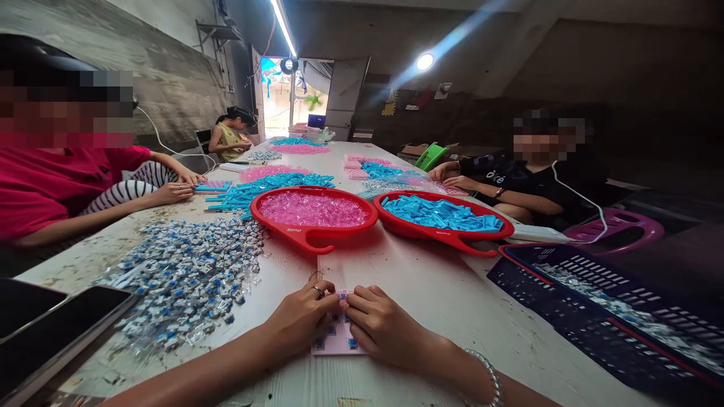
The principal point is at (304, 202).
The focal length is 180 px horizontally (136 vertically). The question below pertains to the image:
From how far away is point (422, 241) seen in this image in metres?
0.51

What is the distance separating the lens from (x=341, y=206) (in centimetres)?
53.0

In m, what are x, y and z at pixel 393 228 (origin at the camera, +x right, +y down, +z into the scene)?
(0.243, 0.096, 0.483)

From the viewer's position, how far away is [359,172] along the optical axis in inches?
38.36

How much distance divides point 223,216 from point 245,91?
3288mm

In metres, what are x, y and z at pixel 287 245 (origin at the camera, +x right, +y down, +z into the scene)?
(-0.046, 0.146, 0.449)

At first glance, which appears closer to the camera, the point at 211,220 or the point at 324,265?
the point at 324,265

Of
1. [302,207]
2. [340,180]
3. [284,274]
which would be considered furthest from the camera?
[340,180]

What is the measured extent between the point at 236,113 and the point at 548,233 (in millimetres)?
2033

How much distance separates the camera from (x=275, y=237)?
46.9cm

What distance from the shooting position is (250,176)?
0.85m

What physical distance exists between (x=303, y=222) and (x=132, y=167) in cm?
86.4

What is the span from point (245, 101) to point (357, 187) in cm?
310.8

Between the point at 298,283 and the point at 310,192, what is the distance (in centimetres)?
33.7

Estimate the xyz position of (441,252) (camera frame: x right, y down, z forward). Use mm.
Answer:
(360, 176, 465)

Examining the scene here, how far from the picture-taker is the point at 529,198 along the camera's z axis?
0.68 m

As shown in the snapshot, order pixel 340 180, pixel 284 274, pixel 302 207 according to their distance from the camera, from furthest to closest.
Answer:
pixel 340 180 → pixel 302 207 → pixel 284 274

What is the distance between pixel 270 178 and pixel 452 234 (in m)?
0.61

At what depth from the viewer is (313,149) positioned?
1489mm

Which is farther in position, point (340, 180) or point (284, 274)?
point (340, 180)

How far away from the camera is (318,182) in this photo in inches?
31.10

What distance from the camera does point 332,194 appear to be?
0.57m
